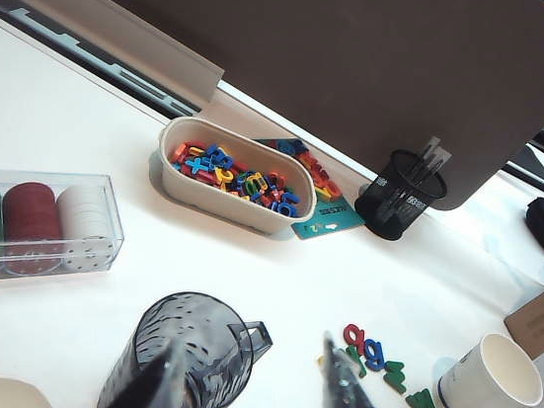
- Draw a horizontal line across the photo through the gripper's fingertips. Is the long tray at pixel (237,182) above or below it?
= above
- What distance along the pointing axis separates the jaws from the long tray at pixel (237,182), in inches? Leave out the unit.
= 14.6
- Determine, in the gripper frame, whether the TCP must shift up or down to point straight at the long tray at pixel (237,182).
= down
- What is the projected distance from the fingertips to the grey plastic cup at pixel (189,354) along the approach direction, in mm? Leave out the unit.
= 152
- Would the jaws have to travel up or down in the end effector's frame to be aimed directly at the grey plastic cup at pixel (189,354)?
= down
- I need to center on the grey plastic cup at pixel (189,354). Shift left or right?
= left
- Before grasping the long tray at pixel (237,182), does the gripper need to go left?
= yes
